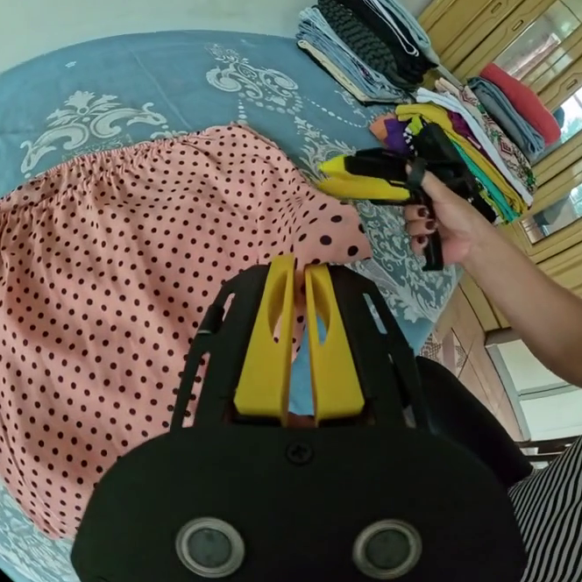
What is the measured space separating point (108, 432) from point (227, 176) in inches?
17.03

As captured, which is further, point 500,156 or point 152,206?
point 500,156

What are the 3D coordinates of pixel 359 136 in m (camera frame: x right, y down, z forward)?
(0.235, -0.525, 0.715)

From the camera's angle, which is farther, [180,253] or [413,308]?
[413,308]

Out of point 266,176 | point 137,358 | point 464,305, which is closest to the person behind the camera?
point 137,358

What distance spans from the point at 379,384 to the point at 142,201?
16.78 inches

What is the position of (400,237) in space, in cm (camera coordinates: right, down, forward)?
(28.7, -13.8, 59.7)

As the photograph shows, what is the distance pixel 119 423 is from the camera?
0.804ft

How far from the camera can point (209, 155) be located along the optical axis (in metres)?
0.398

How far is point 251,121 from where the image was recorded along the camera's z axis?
1.737 ft

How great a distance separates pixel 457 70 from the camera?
101.2cm

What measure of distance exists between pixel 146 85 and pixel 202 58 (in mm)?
268

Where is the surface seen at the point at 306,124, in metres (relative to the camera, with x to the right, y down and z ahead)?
(0.043, -0.481, 0.613)

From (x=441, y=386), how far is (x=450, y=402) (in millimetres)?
44

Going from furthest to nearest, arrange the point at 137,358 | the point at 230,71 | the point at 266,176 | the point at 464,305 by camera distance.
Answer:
the point at 464,305, the point at 230,71, the point at 266,176, the point at 137,358

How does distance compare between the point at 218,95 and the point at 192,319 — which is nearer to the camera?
the point at 192,319

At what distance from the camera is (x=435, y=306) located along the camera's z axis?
1.855 ft

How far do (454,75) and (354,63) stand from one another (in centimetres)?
107.7

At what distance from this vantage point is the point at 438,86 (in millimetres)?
546

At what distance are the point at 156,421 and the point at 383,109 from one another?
1.328 metres

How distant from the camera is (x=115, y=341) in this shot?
0.904 ft

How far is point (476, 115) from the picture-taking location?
1.670 feet

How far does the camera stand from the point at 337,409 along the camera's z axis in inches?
2.61
